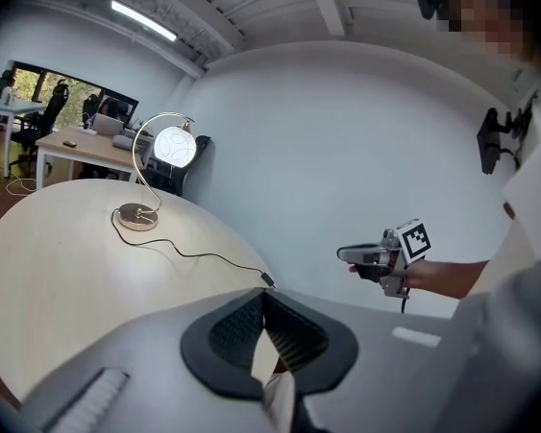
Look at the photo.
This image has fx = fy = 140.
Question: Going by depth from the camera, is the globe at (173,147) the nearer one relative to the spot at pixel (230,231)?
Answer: Yes

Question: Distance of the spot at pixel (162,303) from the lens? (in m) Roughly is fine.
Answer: 0.25

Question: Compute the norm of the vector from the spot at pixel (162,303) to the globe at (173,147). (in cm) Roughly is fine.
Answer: 42

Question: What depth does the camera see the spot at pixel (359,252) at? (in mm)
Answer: 271

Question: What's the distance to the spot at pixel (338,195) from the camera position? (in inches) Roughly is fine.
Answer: 34

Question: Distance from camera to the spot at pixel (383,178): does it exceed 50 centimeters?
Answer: Yes

